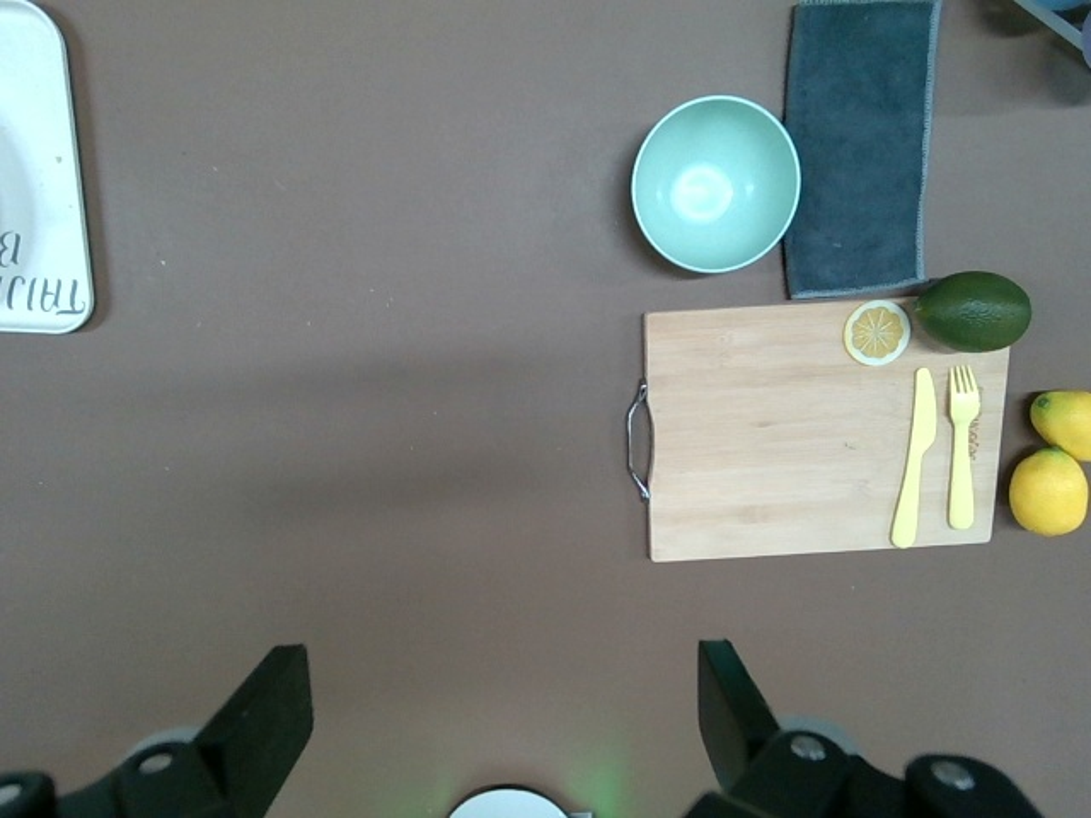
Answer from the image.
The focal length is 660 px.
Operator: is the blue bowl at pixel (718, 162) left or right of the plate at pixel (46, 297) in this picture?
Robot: right
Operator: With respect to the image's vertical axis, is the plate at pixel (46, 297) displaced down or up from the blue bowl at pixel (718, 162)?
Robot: down
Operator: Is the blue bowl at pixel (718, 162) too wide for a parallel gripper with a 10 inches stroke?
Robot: No
